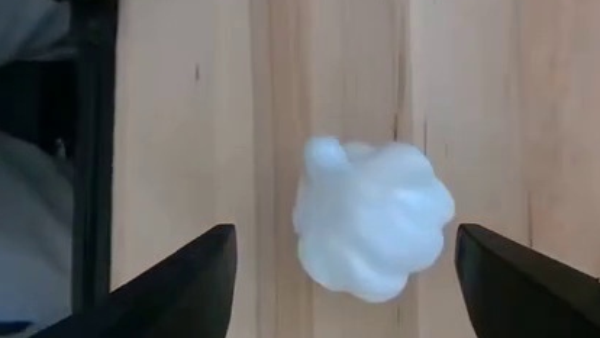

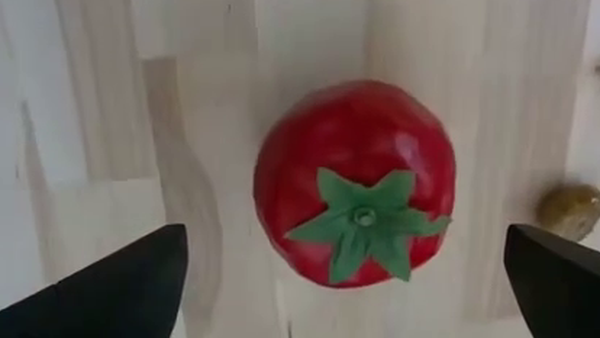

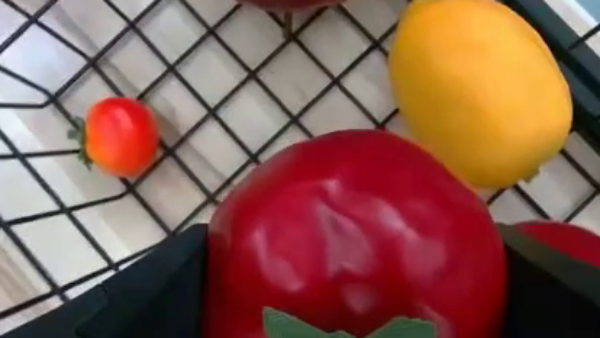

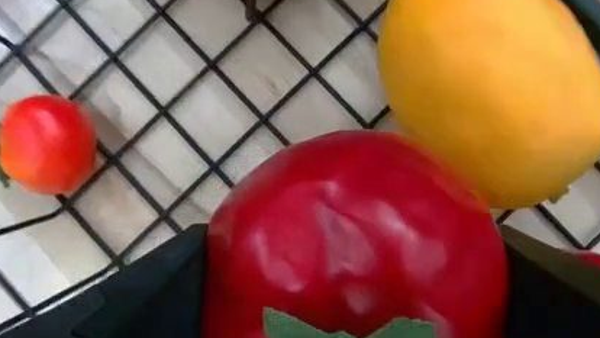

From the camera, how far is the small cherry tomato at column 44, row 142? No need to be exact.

15 cm

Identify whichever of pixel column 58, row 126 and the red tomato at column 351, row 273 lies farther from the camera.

Pixel column 58, row 126

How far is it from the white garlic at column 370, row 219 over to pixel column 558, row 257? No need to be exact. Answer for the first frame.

9 cm

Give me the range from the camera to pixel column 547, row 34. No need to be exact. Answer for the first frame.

19 cm

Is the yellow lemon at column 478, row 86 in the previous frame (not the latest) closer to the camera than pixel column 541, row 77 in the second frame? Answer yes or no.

Yes

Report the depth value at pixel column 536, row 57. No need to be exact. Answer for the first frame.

19 cm

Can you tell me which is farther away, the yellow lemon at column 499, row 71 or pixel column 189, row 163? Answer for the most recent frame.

Pixel column 189, row 163

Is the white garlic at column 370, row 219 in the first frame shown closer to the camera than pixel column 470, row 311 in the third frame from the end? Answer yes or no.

Yes

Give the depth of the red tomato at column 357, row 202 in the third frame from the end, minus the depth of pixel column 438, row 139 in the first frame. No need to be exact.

-6 cm

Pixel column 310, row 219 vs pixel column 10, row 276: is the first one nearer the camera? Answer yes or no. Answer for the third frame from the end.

Yes

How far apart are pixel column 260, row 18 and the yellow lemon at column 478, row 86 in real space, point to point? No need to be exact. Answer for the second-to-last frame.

11 cm

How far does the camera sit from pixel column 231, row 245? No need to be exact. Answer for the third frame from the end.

21 cm

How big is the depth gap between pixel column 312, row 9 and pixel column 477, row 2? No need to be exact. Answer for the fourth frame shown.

5 cm

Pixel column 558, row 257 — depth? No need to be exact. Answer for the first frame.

18 cm

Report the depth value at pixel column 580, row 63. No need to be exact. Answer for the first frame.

19 cm

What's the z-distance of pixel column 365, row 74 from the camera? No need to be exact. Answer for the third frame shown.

21 cm

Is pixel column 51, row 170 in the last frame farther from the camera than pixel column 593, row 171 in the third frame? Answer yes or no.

No

